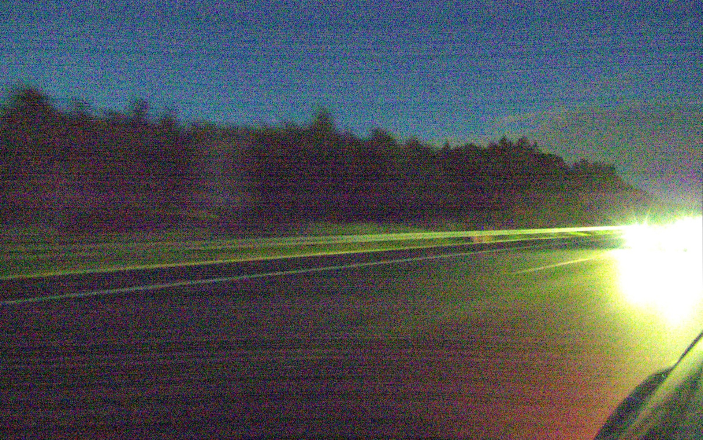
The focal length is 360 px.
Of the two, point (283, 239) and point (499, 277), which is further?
point (283, 239)

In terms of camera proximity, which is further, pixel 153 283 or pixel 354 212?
pixel 354 212

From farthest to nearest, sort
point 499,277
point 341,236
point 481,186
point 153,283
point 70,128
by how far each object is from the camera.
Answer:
point 481,186
point 70,128
point 341,236
point 499,277
point 153,283

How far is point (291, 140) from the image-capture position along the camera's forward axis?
3310cm

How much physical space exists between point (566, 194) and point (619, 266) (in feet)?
162

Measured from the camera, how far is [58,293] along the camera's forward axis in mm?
6890

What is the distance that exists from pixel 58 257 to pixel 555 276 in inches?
517

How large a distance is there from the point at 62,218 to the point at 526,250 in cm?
2157

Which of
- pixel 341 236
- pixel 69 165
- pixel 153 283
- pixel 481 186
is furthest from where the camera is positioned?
pixel 481 186

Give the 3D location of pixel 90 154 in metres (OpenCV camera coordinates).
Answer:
(-17.21, -3.98, 24.40)

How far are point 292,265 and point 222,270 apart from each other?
2.11 metres

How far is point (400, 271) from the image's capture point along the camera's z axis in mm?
9887

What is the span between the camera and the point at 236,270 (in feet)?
33.0

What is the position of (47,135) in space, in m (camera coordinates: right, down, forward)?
(-19.87, -5.16, 24.12)

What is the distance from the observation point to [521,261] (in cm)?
1253

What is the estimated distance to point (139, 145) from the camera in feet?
79.2

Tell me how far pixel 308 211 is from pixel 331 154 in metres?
11.8

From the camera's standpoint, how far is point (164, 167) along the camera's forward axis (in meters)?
24.5

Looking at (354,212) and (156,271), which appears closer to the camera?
(156,271)

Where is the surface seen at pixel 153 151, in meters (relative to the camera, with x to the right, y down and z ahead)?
(-12.98, -4.15, 24.42)

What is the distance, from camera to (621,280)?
8818 millimetres

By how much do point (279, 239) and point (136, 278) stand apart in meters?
5.66

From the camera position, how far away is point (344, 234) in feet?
51.7
